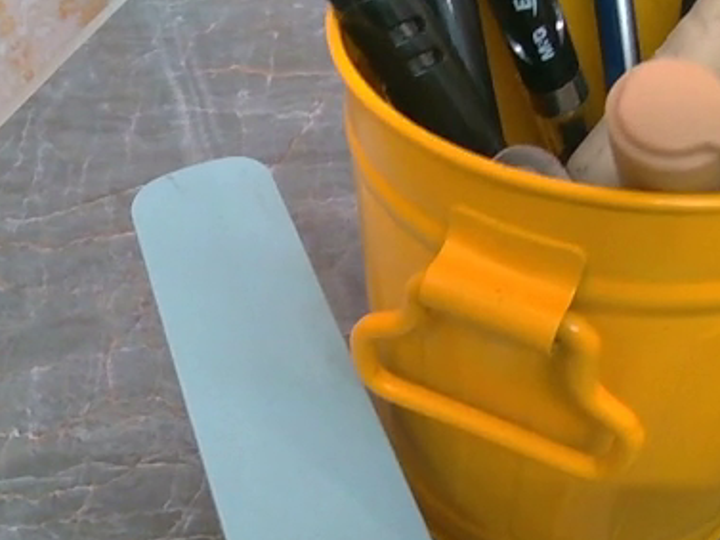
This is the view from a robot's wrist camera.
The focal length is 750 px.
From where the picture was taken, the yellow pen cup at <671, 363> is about 0.100 m away.
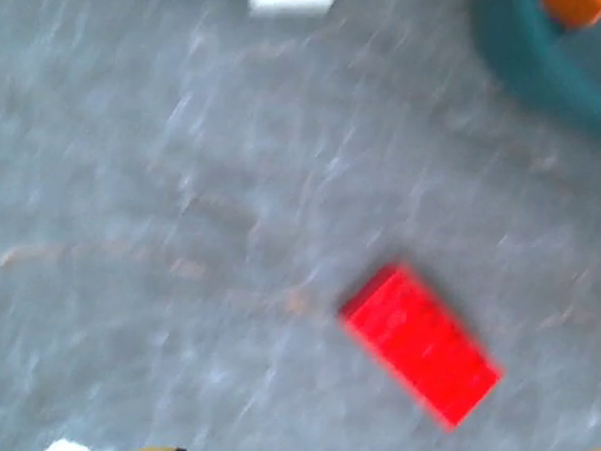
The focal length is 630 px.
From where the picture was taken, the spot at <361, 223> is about 0.254 m away.
